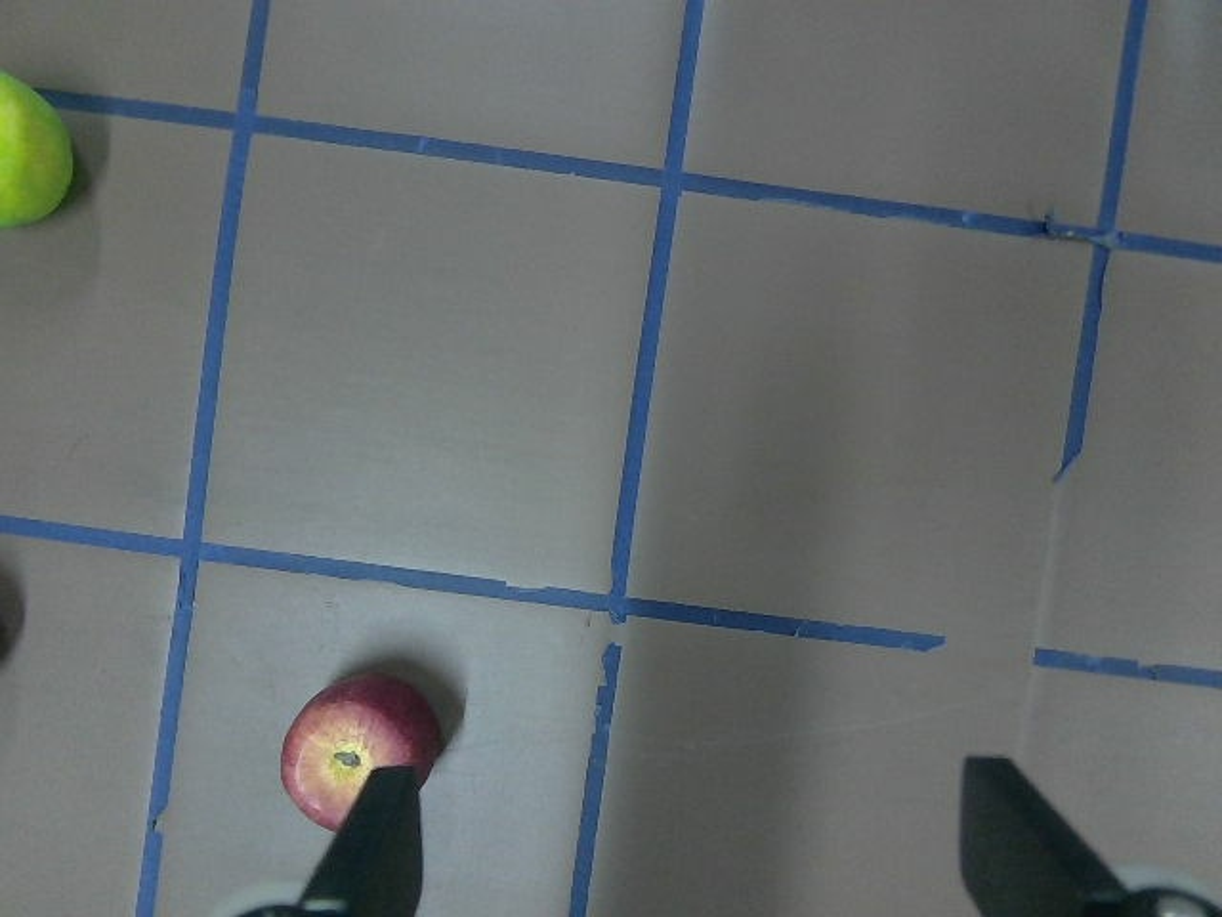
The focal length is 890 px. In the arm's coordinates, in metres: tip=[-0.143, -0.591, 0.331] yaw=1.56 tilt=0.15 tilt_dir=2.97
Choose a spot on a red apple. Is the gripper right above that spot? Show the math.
Red apple: at (358, 751)
Going straight down, the gripper lands at: (630, 584)
Offset right in the picture ≈ -0.136 m
Offset up in the picture ≈ -0.072 m
Picture right, in the arm's axes = (cos(yaw), sin(yaw)) = (cos(1.56), sin(1.56)) = (0.011, 1.000)
Picture up, in the arm's axes = (-sin(yaw), cos(yaw)) = (-1.000, 0.011)
Move = offset right × picture right + offset up × picture up = -0.136 × (0.011, 1.000) + (-0.072) × (-1.000, 0.011) = (0.071, -0.137) m
Goal = tip + move = (-0.143, -0.591) + (0.071, -0.137) = (-0.072, -0.728) m
Distance to move = √(0.071² + (-0.137)²) = 0.154 m
Lined up (within 0.02 m)? 0.154 ≥ 0.02, so no
